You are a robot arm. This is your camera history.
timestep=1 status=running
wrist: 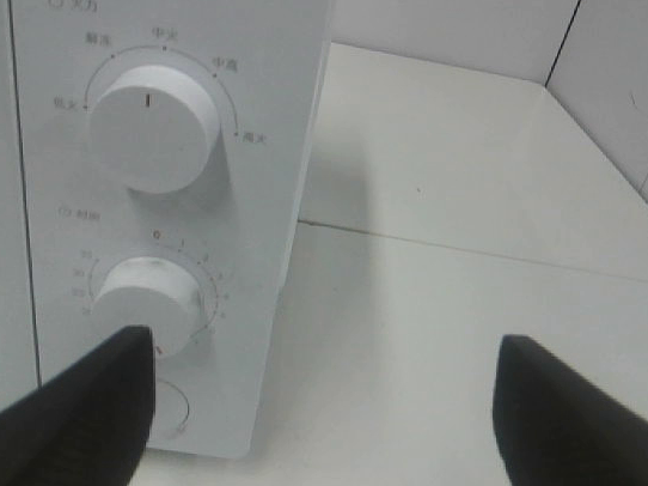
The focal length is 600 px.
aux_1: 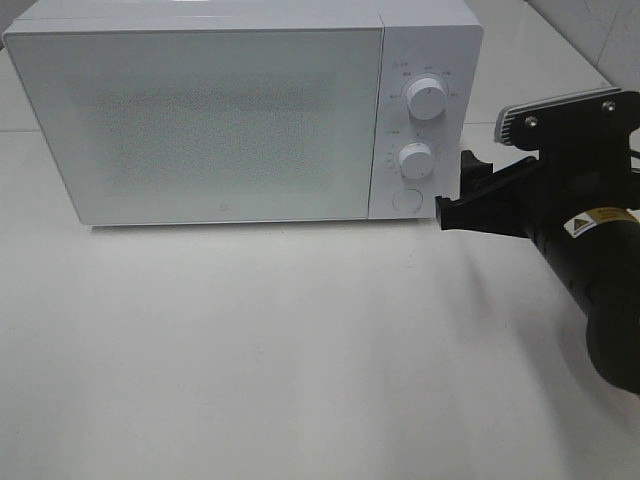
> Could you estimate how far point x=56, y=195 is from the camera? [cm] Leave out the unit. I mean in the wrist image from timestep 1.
21
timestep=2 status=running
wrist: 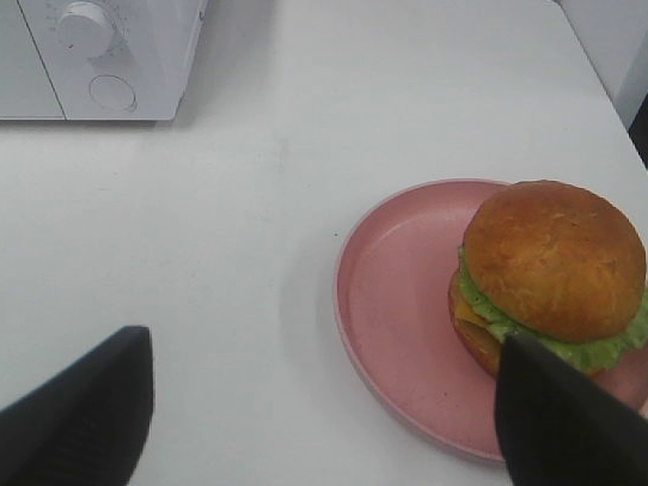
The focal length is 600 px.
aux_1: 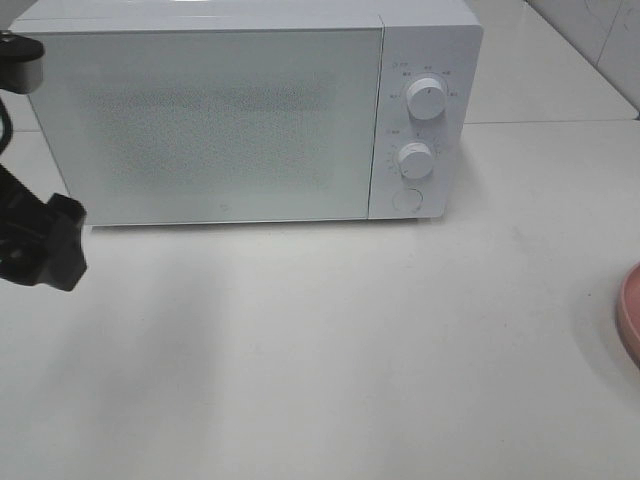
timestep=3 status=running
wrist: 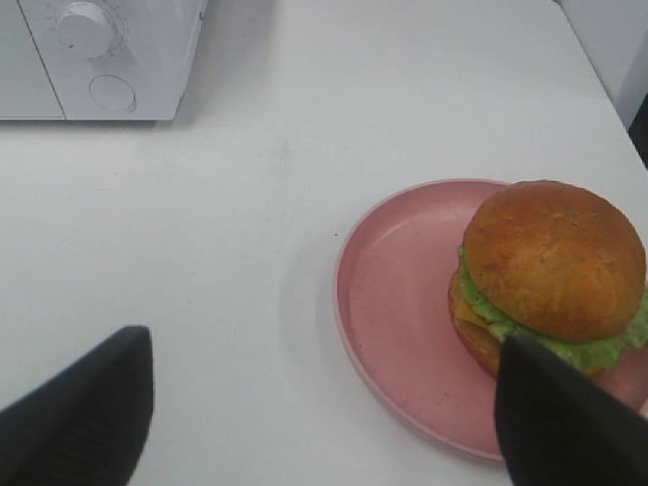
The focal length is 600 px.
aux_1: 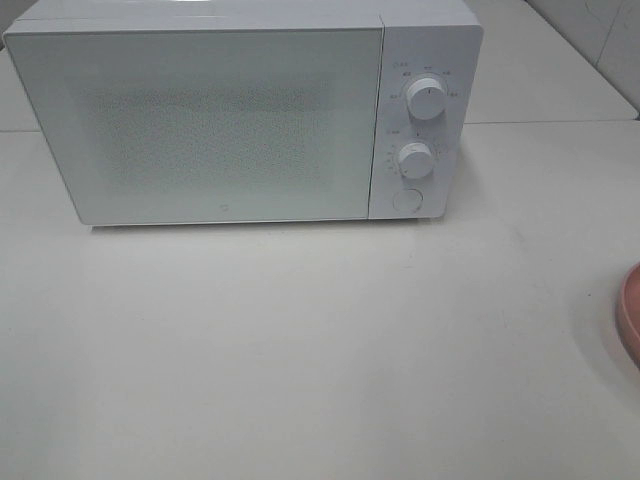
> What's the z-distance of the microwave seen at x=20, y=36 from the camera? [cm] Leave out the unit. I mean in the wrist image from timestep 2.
44
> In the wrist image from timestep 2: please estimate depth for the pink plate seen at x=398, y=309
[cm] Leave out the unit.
40
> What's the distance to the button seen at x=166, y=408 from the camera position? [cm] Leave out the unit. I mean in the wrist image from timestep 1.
26
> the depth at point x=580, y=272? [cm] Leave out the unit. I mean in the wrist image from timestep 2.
32
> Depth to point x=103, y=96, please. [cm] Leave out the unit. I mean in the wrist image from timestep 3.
48
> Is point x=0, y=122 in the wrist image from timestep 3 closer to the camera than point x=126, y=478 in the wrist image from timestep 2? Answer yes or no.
no
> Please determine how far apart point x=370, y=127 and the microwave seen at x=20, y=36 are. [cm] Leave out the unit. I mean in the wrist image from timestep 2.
28
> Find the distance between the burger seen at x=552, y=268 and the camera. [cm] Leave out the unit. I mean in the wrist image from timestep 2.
32
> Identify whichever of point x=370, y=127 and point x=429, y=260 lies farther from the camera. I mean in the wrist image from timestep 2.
point x=370, y=127
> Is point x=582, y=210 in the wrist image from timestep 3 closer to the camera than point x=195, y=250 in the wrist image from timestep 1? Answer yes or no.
no
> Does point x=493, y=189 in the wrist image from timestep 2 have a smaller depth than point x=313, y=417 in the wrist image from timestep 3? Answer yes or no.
no
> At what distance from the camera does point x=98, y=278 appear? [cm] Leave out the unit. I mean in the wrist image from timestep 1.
22
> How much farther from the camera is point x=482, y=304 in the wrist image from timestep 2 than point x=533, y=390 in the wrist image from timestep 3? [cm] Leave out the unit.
24
